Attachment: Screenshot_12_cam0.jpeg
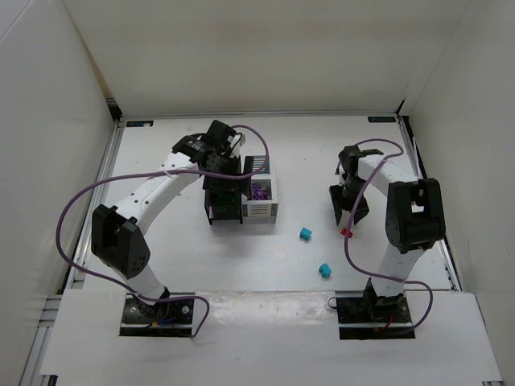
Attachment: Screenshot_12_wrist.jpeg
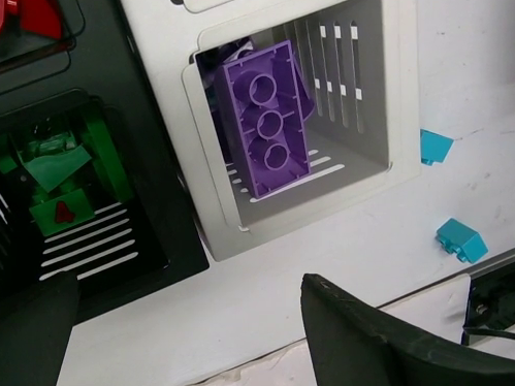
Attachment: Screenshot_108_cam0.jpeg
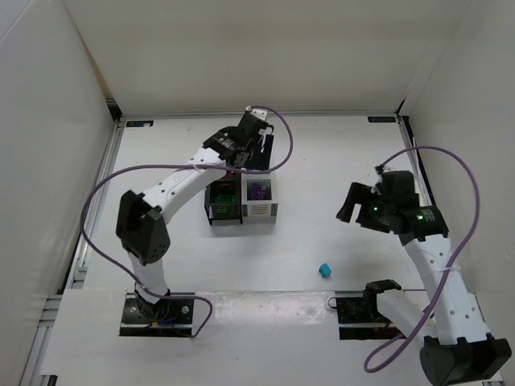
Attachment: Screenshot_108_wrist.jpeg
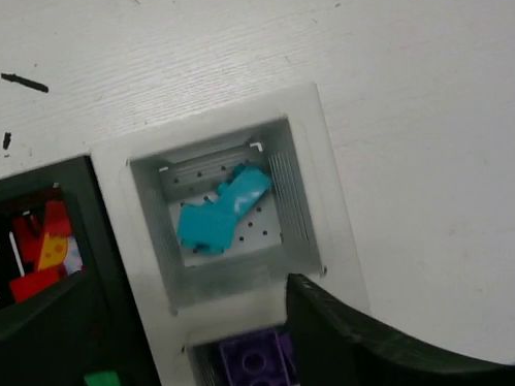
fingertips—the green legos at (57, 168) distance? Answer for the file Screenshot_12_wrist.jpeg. approx. 11.6 centimetres
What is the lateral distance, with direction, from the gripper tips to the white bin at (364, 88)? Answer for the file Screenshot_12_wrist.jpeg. 7.6 centimetres to the right
